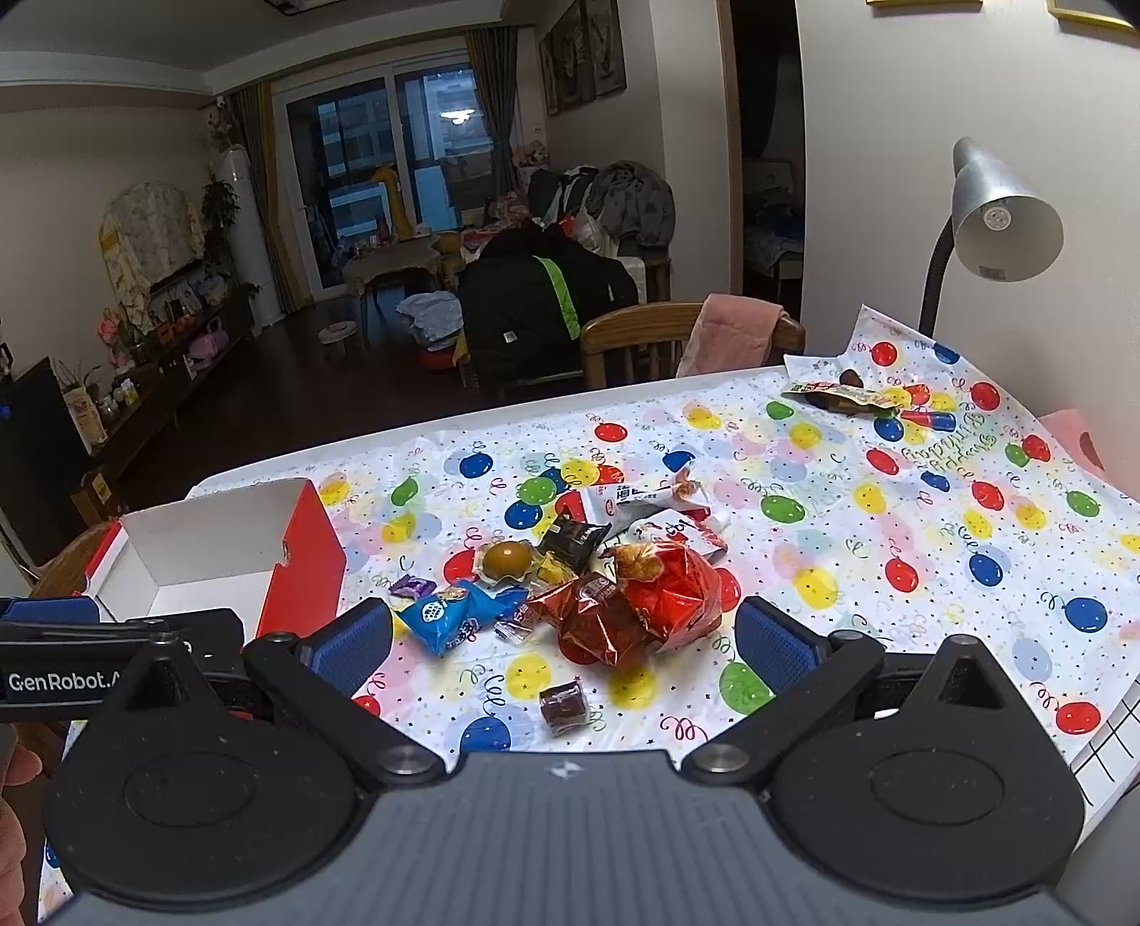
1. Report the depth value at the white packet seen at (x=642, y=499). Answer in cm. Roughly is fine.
Around 51 centimeters.
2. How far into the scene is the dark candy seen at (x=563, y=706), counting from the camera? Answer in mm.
Around 344 millimeters.
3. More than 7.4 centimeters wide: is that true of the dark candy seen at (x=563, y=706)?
No.
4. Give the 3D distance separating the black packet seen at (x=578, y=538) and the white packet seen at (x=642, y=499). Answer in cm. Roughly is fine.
Around 8 centimeters.
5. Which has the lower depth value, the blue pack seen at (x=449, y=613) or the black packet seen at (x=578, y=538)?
The blue pack.
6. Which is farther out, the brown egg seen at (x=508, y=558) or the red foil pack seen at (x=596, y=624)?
The brown egg.
